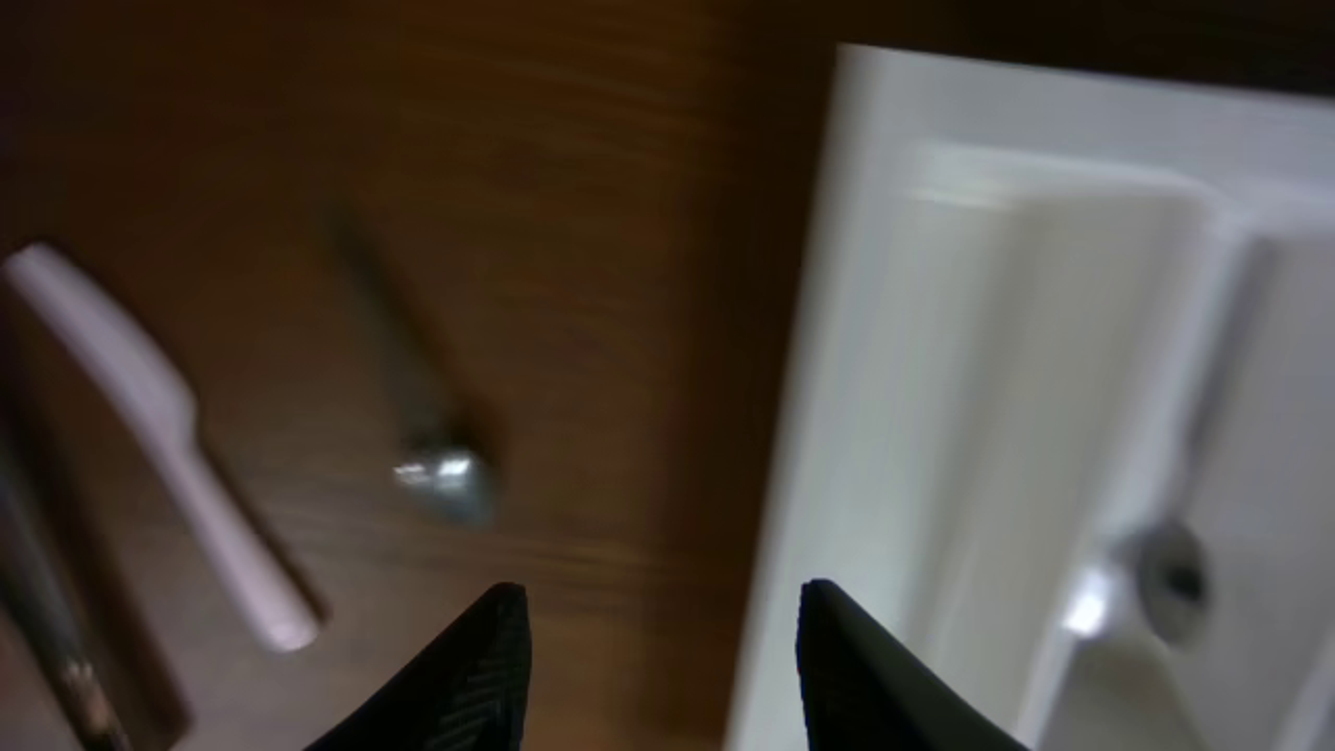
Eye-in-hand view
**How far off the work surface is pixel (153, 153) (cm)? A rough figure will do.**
Approximately 0 cm

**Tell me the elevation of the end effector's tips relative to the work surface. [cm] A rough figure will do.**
Approximately 15 cm

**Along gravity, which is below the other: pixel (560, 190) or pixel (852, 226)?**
Pixel (560, 190)

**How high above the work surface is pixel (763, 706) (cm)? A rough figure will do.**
Approximately 5 cm

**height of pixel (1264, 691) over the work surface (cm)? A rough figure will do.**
Approximately 3 cm

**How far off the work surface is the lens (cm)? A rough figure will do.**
Approximately 23 cm

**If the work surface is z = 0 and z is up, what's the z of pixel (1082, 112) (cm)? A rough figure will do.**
Approximately 5 cm

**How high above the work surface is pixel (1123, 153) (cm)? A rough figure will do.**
Approximately 5 cm

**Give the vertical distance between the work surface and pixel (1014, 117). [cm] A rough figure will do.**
Approximately 5 cm

